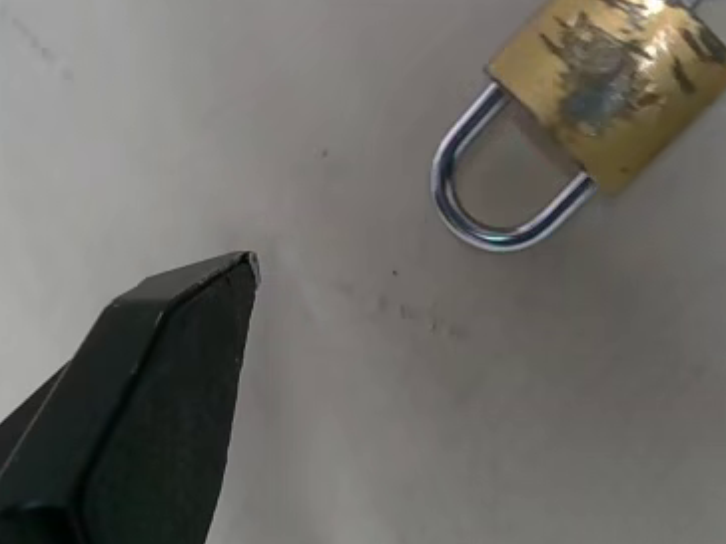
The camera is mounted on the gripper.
Q1. distance from camera to the brass padlock near (615, 70) (mm)? Use a full sentence.
A1. The z-distance from the camera to the brass padlock near (615, 70) is 91 mm.

Q2. Need depth of the silver shackle near (497, 188) from the camera. [mm] Use a full sentence.
A2. The depth of the silver shackle near (497, 188) is 104 mm.

Q3. Distance of the spot at pixel (20, 62) from camera < 48 mm? Write 1 for yes and 0 for no.
A3. 0

Q4. Checking: how far is the spot at pixel (691, 72) from my camera right now (mm)? Use a full sentence.
A4. In camera coordinates, the spot at pixel (691, 72) has a depth of 89 mm.

